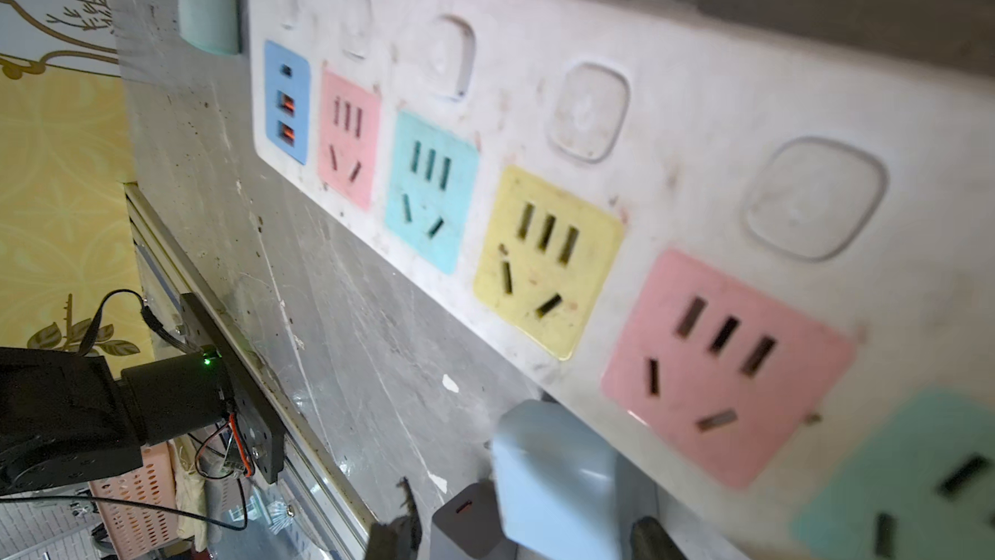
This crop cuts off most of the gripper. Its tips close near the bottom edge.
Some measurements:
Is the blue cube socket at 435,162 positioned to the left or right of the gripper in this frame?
Left

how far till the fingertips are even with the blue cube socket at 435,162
4.7 cm

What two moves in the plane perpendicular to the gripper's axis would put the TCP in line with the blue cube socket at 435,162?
Left by 2.3 cm, up by 7.9 cm

